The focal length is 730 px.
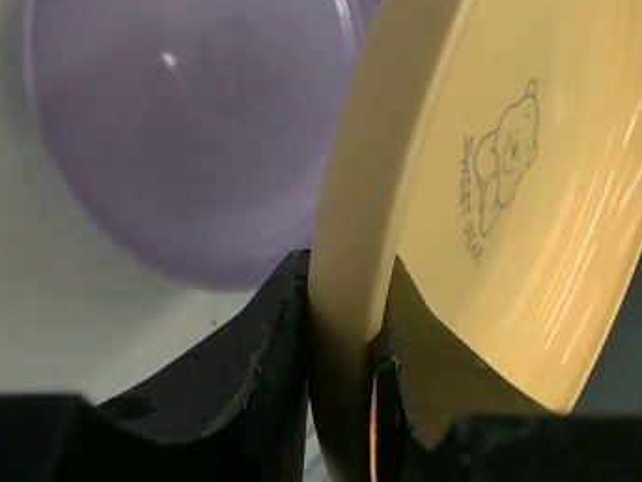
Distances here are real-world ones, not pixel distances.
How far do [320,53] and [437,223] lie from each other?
0.650ft

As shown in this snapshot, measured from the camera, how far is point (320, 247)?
11.3 cm

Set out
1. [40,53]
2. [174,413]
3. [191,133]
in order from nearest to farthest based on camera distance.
1. [174,413]
2. [40,53]
3. [191,133]

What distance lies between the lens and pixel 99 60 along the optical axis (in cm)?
28.8

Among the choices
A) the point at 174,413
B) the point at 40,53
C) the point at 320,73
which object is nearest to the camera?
the point at 174,413

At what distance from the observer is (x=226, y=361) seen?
0.093 m

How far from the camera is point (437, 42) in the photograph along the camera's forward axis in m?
0.095

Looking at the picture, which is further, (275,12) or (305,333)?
(275,12)

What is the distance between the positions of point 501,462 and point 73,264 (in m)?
0.286

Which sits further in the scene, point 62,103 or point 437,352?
point 62,103

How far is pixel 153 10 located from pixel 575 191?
18.2 centimetres

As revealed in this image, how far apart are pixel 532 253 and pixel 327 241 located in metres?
0.135

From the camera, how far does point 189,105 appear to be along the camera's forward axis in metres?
0.310

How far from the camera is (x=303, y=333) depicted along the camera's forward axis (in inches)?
4.58

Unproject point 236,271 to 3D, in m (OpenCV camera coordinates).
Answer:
(-0.037, 0.013, 0.325)

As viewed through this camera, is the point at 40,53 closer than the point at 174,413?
No

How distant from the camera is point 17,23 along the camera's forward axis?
27.2 cm

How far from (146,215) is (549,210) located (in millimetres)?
161

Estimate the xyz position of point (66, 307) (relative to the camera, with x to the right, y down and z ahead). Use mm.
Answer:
(-101, 26, 302)

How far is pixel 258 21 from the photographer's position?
0.324 metres

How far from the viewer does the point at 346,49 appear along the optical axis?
361 millimetres

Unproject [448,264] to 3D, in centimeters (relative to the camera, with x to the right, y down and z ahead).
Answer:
(3.3, 0.6, 18.7)

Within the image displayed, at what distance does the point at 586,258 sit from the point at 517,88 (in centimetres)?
8.4
